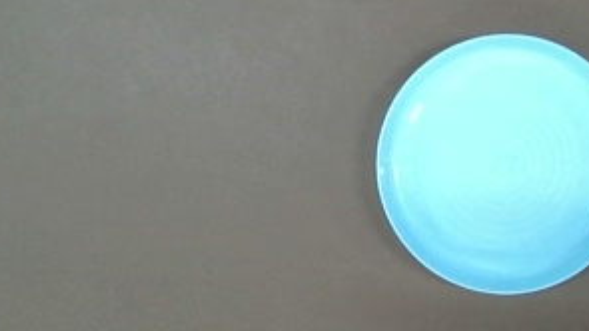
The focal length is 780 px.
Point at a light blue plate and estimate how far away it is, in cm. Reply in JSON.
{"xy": [506, 154], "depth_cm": 56.4}
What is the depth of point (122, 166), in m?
0.57
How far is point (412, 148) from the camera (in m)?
0.56
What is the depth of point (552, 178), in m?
0.56
